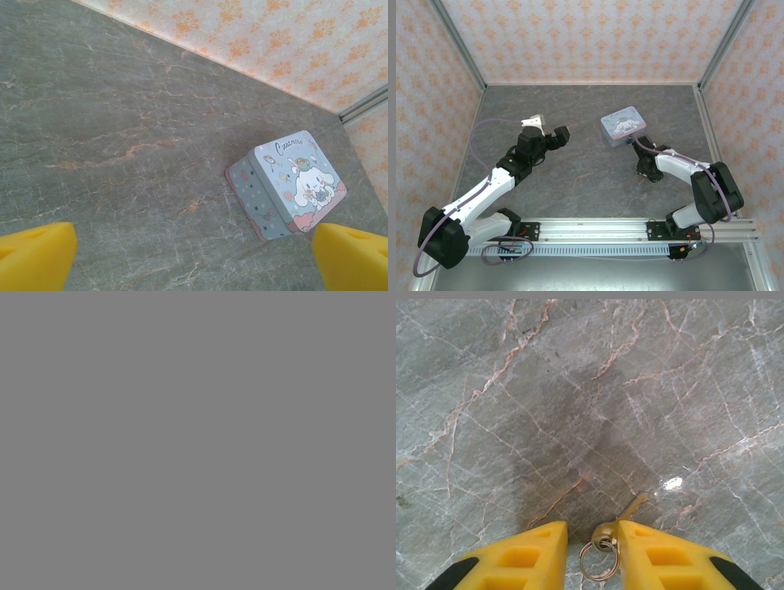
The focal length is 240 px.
**Question:** Depth of the pale blue cartoon tin near (291, 182) from the viewer, in centimeters? No need to be exact.
**Answer:** 34 cm

**Question:** Is the pale blue cartoon tin near (291, 182) positioned to the left or right of the gripper in this frame?
**Answer:** right

